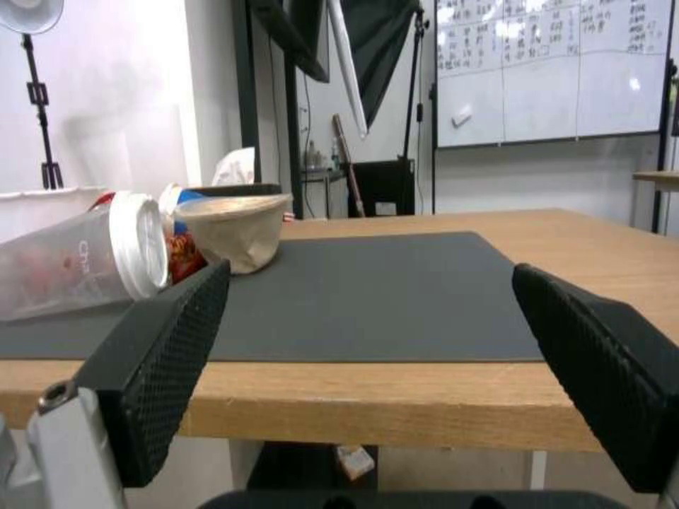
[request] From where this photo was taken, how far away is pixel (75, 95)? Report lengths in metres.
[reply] 0.884
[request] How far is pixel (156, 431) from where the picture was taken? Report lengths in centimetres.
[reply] 7.3
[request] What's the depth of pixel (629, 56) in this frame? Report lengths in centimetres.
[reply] 224.3
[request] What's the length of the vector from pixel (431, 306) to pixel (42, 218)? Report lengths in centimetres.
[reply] 61.8
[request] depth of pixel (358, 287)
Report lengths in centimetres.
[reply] 36.3
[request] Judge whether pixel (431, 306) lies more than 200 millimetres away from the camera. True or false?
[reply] true
